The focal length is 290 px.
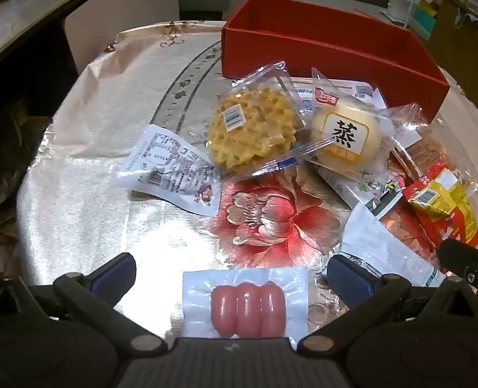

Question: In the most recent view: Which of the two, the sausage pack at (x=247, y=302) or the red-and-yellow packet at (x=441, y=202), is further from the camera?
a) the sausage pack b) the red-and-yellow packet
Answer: b)

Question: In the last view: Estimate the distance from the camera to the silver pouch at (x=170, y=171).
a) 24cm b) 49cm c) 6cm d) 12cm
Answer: a)

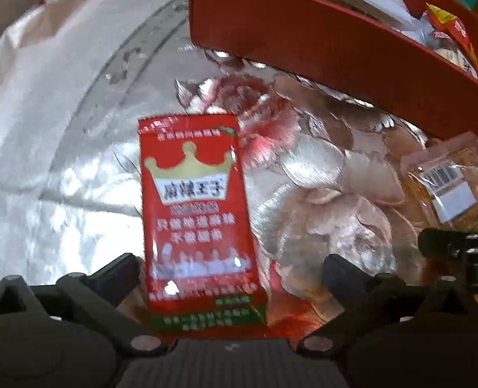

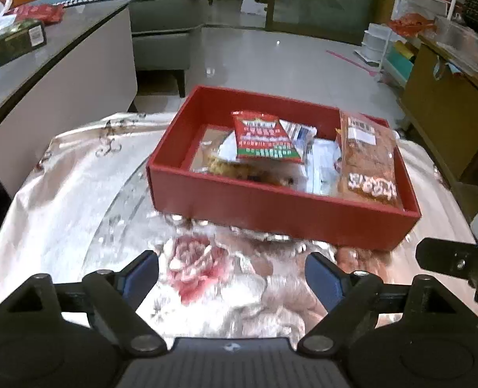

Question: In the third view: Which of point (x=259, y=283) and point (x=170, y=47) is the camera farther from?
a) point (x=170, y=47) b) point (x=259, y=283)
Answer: a)

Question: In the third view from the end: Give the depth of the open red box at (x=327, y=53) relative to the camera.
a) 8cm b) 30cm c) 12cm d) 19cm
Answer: b)

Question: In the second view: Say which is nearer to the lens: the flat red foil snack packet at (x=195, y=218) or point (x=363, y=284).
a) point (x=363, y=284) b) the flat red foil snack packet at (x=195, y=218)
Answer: a)

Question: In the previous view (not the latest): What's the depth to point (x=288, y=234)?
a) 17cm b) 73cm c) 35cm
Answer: a)

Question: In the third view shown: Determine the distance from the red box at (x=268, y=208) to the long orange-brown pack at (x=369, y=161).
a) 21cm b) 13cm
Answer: b)

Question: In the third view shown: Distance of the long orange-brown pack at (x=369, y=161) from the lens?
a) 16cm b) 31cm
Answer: b)

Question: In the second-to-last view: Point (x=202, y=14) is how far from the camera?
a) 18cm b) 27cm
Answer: a)

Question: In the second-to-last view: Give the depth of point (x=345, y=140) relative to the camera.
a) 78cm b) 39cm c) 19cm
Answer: c)

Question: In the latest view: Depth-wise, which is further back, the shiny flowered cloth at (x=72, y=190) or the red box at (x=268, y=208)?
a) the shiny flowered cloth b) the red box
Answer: a)

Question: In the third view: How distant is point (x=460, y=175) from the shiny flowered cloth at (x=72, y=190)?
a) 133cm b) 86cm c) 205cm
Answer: b)

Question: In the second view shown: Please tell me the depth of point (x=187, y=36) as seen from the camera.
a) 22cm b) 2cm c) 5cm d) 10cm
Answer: a)

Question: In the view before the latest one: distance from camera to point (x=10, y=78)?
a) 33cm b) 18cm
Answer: b)

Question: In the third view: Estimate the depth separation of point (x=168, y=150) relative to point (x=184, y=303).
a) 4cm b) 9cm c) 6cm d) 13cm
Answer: c)

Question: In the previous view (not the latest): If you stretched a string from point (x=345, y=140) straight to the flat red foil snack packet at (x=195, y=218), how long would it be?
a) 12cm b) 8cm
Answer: a)

